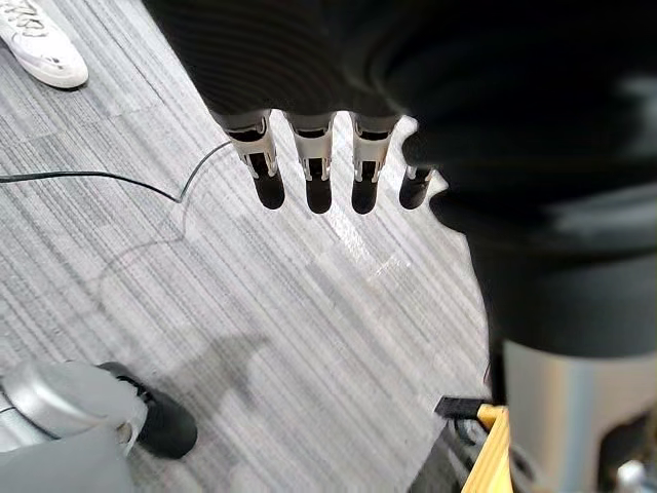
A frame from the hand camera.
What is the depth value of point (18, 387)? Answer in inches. 8.7 in
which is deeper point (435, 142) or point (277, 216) point (277, 216)
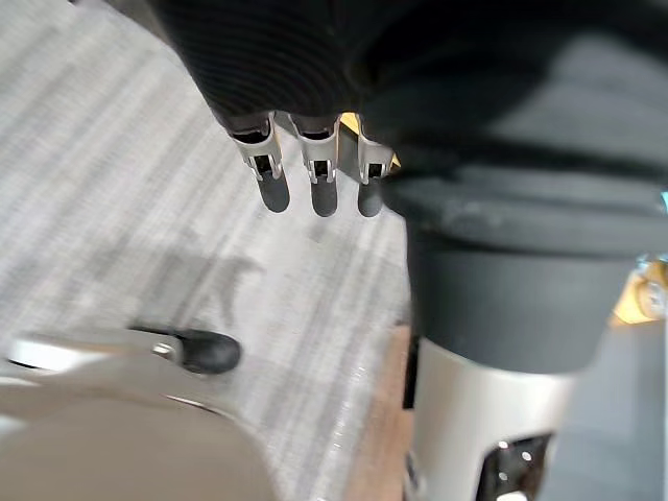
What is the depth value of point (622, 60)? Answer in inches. 1.5 in
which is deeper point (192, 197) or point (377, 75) point (192, 197)
